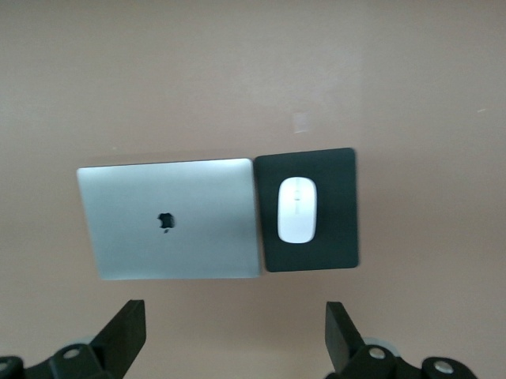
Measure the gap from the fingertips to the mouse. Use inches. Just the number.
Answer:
14.1
